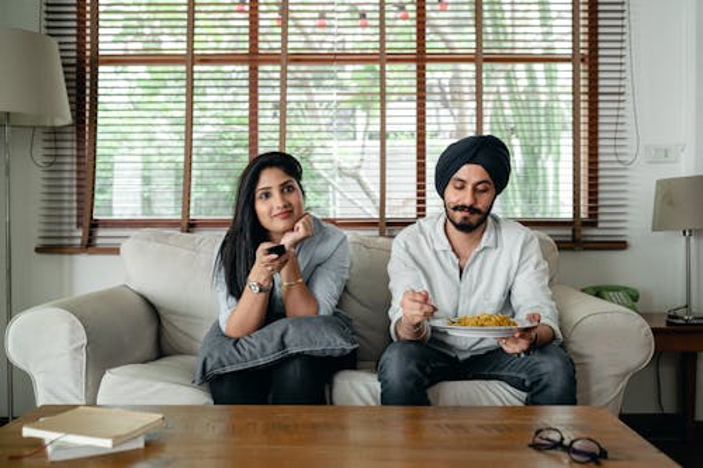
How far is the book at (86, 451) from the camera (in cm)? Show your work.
Edges: (45, 452), (145, 443)
Actual size ~ 17.4 cm
Size in the image = sqrt((145 - 45)**2 + (452 - 443)**2) = 100 px
Focal length ~ 740 px
Distance = focal length * actual size / size in the image = 740 * 17.4 / 100 = 128.8 cm
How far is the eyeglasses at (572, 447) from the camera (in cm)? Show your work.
Edges: (532, 435), (607, 457)
Actual size ~ 13.7 cm
Size in the image = sqrt((607 - 532)**2 + (457 - 435)**2) = 78 px
Distance = focal length * actual size / size in the image = 740 * 13.7 / 78 = 130.0 cm
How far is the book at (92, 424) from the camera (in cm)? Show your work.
Edges: (26, 424), (147, 432)
Actual size ~ 22.4 cm
Size in the image = sqrt((147 - 26)**2 + (432 - 424)**2) = 121 px
Distance = focal length * actual size / size in the image = 740 * 22.4 / 121 = 137.0 cm
